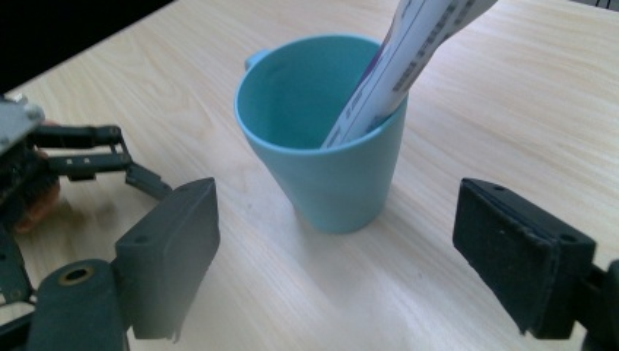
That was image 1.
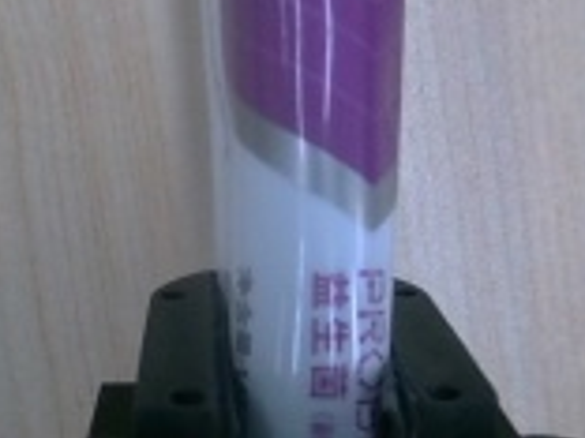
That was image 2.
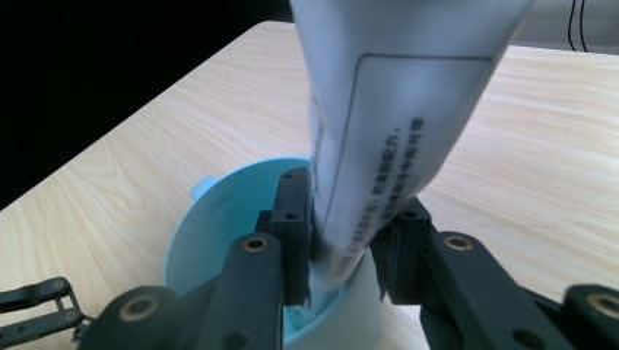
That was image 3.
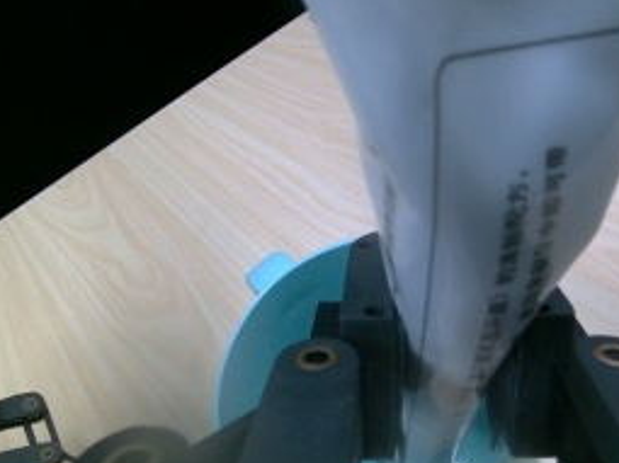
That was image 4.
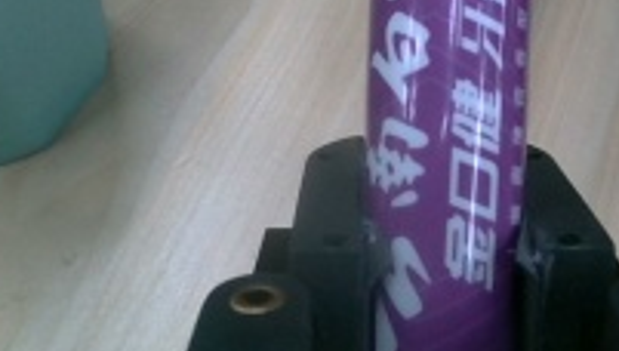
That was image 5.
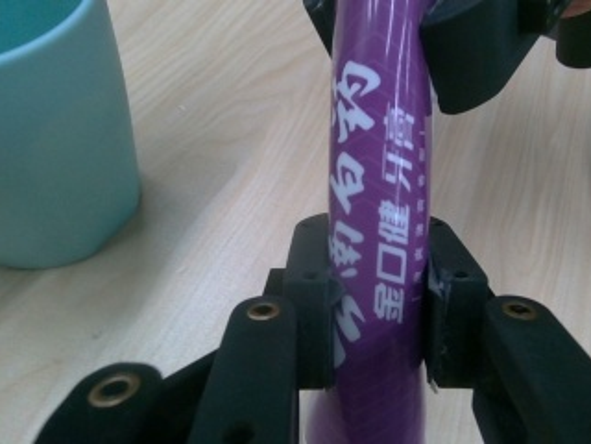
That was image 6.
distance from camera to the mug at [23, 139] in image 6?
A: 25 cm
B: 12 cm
B
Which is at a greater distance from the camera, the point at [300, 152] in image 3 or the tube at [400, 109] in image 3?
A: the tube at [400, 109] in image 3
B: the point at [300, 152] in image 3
B
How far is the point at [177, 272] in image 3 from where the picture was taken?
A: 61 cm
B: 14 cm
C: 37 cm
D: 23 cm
B
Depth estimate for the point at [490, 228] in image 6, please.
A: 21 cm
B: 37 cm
A
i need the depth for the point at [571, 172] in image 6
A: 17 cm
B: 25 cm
B
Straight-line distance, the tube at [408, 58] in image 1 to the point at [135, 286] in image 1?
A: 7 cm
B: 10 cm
B
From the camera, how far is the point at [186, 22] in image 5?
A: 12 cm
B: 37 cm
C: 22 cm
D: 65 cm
C
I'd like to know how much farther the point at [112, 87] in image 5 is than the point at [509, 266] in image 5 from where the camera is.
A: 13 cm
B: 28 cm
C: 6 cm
A
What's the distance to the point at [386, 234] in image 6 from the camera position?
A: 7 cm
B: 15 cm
A
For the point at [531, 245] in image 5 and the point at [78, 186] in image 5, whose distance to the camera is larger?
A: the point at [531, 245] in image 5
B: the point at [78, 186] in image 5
B
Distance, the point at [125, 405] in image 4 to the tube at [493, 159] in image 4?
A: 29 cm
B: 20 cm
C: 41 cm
A
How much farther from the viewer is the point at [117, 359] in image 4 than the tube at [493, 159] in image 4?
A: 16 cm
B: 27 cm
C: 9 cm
B
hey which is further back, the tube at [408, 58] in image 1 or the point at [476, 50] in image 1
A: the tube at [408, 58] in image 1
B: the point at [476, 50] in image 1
B
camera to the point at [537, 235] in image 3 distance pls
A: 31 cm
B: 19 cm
B
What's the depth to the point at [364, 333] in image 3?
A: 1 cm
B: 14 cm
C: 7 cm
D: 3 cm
B
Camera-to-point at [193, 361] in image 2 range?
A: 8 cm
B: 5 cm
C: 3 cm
A
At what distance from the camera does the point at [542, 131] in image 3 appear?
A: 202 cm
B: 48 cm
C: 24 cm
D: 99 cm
C
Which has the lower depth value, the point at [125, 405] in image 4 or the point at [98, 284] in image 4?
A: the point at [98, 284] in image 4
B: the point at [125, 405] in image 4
B
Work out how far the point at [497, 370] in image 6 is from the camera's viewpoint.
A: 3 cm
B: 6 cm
B
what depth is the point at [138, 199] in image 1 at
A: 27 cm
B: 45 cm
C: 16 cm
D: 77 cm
A
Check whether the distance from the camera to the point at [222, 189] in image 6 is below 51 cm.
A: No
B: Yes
B
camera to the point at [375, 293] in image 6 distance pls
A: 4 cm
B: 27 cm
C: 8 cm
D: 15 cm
C
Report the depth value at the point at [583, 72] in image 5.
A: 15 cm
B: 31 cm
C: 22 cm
C
